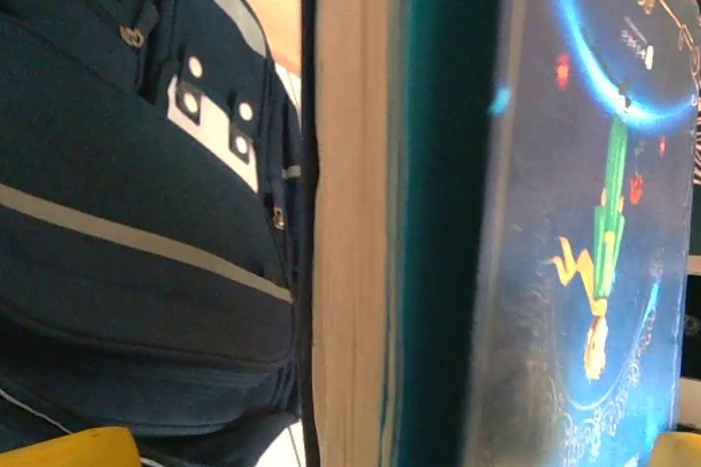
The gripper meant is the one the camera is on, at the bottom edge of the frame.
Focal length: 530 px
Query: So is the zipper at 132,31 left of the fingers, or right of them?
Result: Left
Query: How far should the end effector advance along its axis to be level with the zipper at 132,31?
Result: About 29.9 centimeters
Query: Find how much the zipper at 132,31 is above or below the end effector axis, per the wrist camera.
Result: Up by 5.5 centimeters
